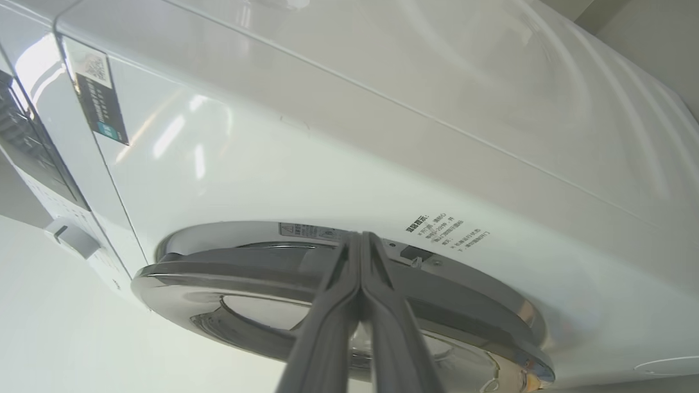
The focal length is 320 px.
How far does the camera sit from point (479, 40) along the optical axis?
0.696 ft

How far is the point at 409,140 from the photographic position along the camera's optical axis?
0.476 ft

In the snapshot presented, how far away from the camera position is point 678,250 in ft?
0.63

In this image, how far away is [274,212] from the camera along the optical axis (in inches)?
7.37

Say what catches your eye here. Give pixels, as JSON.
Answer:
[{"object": "washing machine door", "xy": [230, 274]}]

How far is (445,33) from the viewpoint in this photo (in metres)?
0.20

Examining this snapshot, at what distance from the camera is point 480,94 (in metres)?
0.18

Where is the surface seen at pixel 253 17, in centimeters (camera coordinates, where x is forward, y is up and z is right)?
(14.5, 8.4, -4.5)

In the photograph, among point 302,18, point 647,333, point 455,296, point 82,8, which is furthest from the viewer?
point 647,333

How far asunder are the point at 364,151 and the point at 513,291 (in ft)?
0.46

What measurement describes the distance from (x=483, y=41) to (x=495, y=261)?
0.488ft

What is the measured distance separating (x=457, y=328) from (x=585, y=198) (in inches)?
4.11

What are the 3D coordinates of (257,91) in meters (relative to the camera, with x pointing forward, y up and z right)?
(0.129, 0.043, -0.038)

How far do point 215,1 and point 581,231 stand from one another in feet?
0.71

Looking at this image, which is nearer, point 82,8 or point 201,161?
point 82,8

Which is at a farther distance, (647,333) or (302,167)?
(647,333)

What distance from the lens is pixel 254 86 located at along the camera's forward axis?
0.424ft

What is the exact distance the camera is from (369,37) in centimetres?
16.9
